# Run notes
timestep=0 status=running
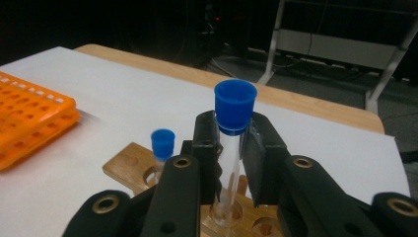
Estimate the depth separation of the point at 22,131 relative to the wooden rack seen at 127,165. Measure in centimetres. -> About 8.7 centimetres.
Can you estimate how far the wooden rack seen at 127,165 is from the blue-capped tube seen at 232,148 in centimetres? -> The distance is about 12.2 centimetres.
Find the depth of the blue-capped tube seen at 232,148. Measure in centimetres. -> About 8.5 centimetres.
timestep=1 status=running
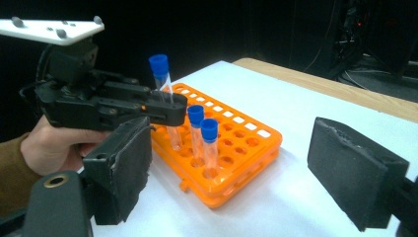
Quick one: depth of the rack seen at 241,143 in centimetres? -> Somewhere near 26.4 centimetres.
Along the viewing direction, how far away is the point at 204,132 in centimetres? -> Looks like 19.1 centimetres.
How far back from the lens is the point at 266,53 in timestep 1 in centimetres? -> 153.8 centimetres from the camera.
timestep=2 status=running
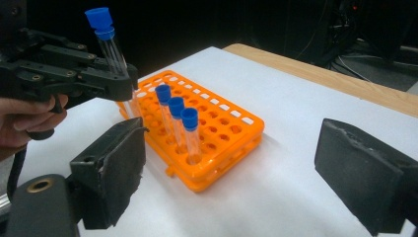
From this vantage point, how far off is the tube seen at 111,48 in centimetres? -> I'd say 16.5 centimetres.
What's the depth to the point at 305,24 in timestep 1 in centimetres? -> 131.4 centimetres from the camera.
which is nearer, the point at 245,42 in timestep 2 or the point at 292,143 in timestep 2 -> The point at 292,143 in timestep 2 is closest.
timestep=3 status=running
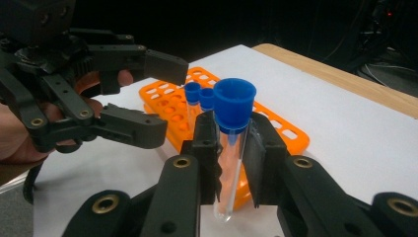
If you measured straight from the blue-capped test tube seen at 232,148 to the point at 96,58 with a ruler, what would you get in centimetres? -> I get 15.5 centimetres.
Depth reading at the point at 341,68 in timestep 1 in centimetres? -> 163.9 centimetres, roughly.
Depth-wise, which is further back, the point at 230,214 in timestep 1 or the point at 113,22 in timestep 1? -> The point at 113,22 in timestep 1, it's more distant.
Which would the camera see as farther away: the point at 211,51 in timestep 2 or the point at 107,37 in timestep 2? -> It would be the point at 211,51 in timestep 2.
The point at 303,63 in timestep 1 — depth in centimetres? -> About 145.8 centimetres.
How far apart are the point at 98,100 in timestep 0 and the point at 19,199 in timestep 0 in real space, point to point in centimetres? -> Roughly 20.2 centimetres.
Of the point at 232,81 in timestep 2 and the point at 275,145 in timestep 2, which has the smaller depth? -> The point at 275,145 in timestep 2 is the nearer one.
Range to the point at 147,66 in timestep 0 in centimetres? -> 55.3 centimetres.
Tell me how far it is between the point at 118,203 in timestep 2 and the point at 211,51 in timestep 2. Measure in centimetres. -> 56.1 centimetres or so.
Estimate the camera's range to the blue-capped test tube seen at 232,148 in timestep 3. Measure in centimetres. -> About 8.1 centimetres from the camera.
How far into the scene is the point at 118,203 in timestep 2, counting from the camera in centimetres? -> The point at 118,203 in timestep 2 sits about 7.1 centimetres away.
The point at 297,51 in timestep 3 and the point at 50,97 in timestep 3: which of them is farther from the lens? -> My answer is the point at 297,51 in timestep 3.
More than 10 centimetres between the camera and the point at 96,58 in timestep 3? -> Yes
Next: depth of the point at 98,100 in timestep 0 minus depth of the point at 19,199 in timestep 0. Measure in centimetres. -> 15.7 centimetres, approximately.
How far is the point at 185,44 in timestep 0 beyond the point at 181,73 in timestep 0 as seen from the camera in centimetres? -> 103.5 centimetres, approximately.
